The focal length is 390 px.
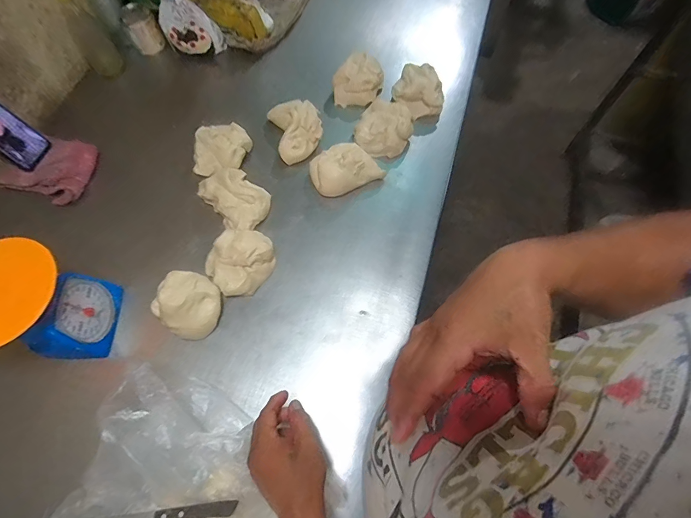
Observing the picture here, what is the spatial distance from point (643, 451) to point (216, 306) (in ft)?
1.91

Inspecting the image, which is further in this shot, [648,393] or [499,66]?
[499,66]

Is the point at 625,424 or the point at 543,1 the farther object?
the point at 543,1

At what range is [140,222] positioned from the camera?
0.76 m

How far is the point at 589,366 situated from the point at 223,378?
0.53 m

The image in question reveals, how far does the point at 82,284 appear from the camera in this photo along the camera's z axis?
0.62m

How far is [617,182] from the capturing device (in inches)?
72.23

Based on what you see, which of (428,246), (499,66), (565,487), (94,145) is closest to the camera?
(565,487)

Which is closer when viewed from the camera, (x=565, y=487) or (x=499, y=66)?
(x=565, y=487)

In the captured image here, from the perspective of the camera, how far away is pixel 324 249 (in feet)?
2.35

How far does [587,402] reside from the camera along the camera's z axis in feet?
0.74

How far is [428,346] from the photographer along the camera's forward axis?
0.28m

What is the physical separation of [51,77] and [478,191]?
1519mm

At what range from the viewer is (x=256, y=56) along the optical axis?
92.8 centimetres

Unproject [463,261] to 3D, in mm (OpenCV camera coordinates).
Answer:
(502, 10, 1643)

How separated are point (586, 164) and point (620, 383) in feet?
6.23

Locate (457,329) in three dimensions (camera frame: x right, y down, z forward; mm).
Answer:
(81, 51, 281)

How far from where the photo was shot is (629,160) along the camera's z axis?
1.79m

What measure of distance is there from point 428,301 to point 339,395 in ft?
3.10

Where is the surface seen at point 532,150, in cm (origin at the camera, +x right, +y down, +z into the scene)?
(94.1, -54.5, 194.6)

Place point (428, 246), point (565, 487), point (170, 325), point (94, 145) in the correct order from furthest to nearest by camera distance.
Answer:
point (94, 145)
point (428, 246)
point (170, 325)
point (565, 487)

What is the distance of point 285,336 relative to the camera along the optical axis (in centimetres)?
65.1

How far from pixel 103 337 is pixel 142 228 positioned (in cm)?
22.5
